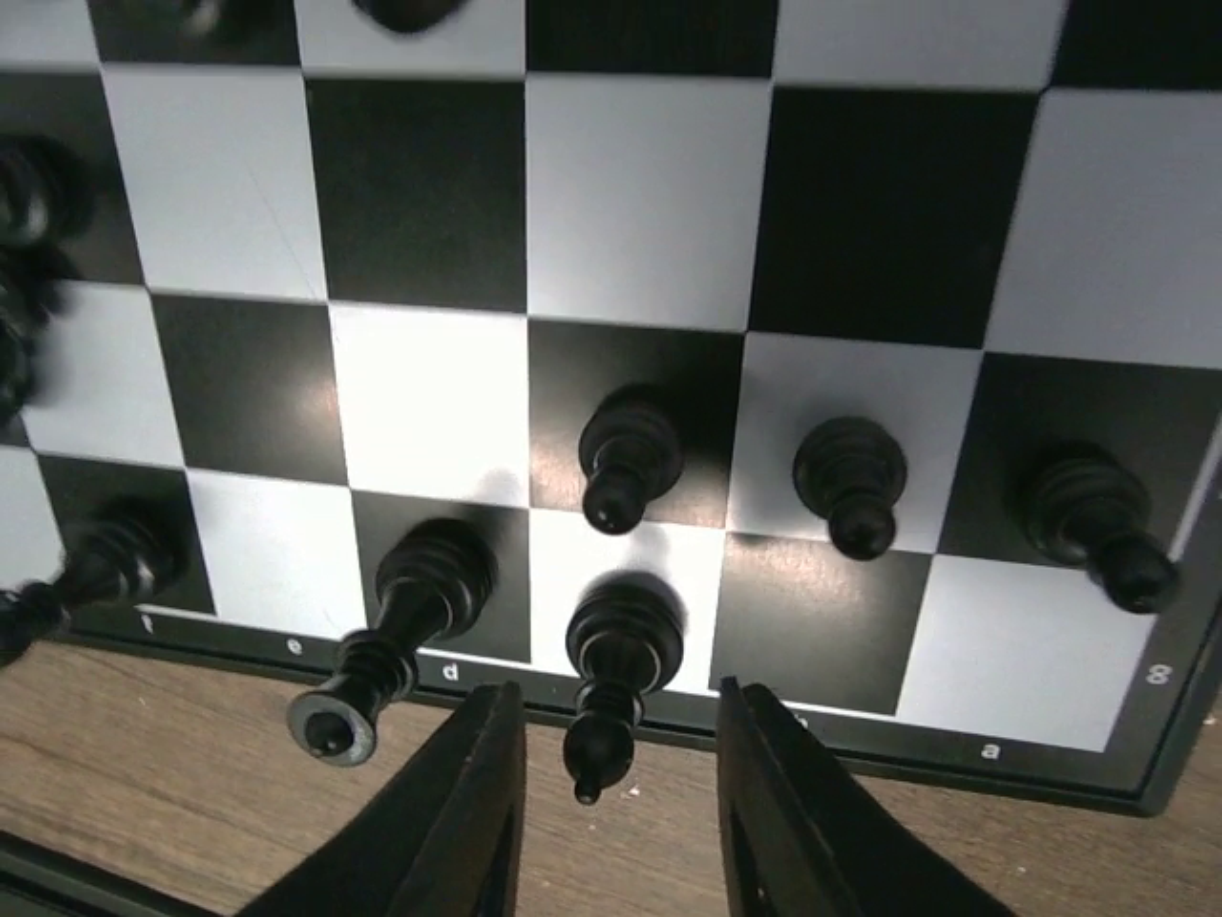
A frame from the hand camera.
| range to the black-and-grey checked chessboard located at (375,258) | 4.3 inches |
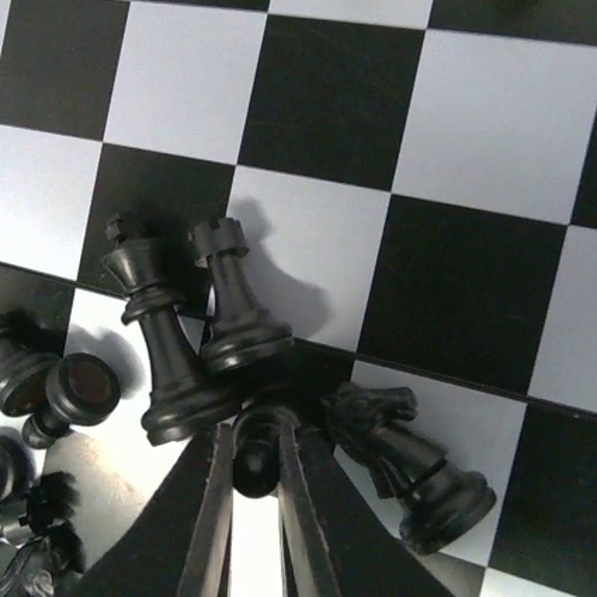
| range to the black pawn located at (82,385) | 4.3 inches |
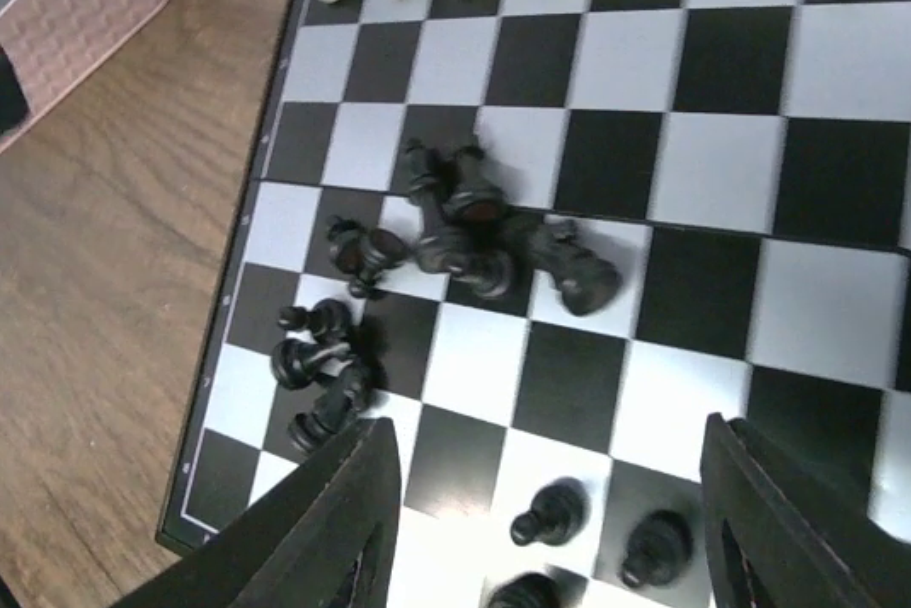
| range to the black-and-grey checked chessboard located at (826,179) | 6.6 inches |
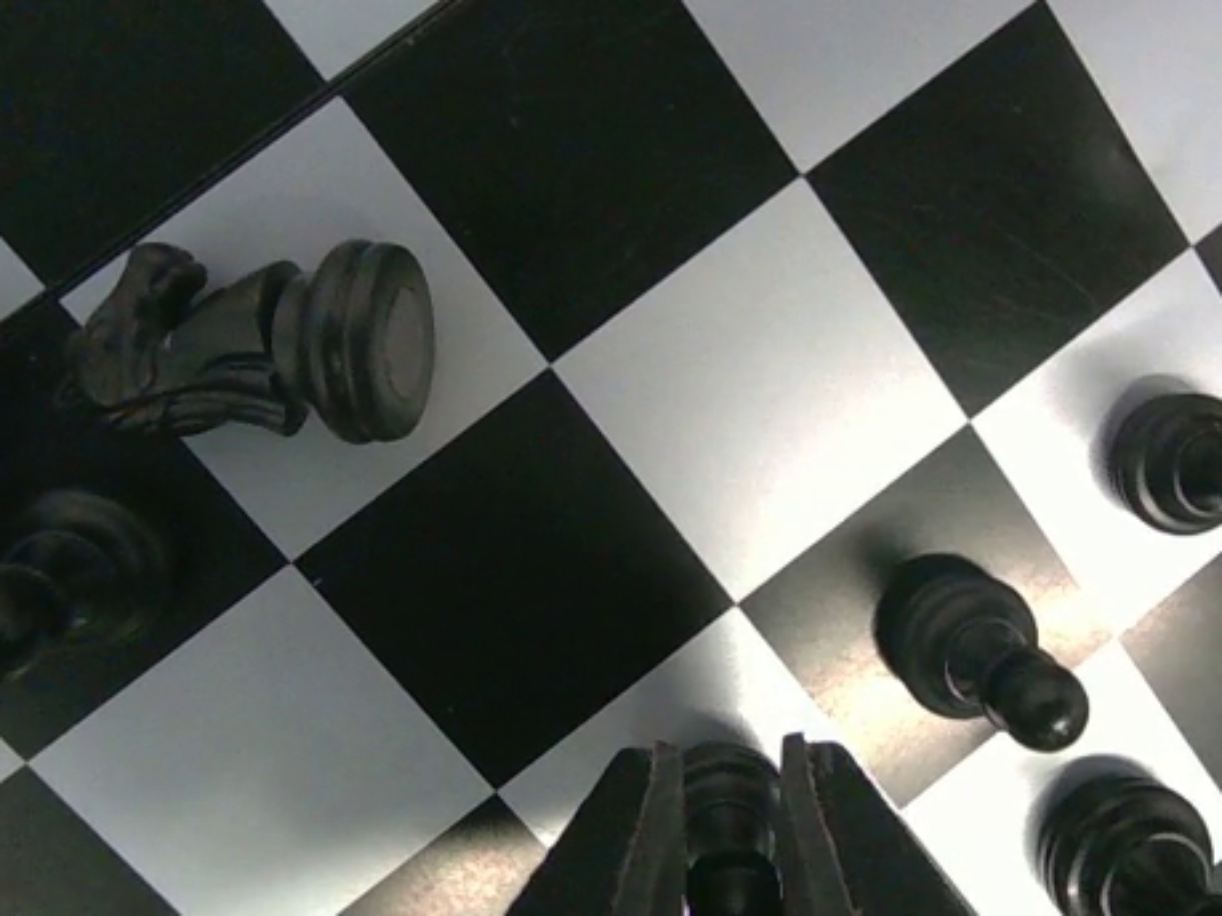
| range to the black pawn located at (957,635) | 4.2 inches |
